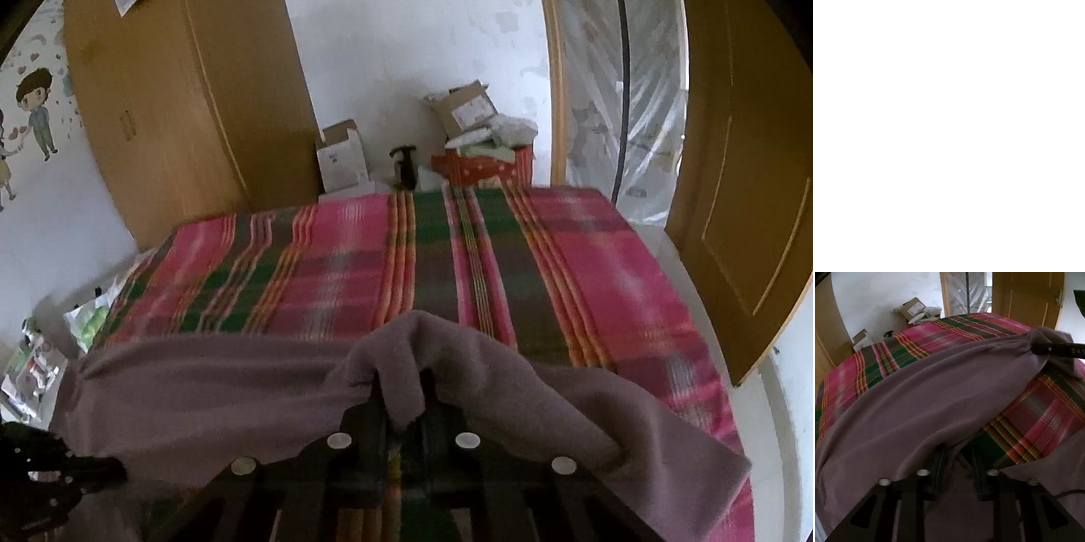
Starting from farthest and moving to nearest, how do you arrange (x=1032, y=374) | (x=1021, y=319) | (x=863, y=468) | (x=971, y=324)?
(x=1021, y=319) → (x=971, y=324) → (x=1032, y=374) → (x=863, y=468)

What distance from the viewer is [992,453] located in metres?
0.119

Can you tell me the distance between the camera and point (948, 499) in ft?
0.304

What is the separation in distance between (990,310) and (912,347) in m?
1.887

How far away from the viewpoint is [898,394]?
0.567ft

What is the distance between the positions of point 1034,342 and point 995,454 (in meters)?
0.190

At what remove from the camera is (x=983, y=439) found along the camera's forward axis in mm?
129

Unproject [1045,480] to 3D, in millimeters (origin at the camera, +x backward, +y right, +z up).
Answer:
(-82, 91, -70)

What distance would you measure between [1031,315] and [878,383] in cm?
149.6

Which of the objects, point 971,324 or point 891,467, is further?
point 971,324

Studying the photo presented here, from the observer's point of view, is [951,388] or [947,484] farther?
[951,388]

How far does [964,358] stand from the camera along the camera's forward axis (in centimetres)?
19.9

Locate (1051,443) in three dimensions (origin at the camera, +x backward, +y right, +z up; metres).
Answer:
(-0.111, 0.119, -0.042)

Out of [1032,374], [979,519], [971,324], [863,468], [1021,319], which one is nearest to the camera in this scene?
[979,519]

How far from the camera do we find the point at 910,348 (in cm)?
26.7

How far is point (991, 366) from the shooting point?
186 mm

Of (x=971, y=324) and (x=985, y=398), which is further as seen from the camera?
(x=971, y=324)

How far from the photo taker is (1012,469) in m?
0.098

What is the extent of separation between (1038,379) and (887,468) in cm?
24.2

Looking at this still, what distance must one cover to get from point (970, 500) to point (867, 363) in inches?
13.52

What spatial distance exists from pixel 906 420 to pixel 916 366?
0.326 ft

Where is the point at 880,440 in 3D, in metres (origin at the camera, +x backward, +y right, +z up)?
(-0.128, -0.080, -0.037)

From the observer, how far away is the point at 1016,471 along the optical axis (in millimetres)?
95
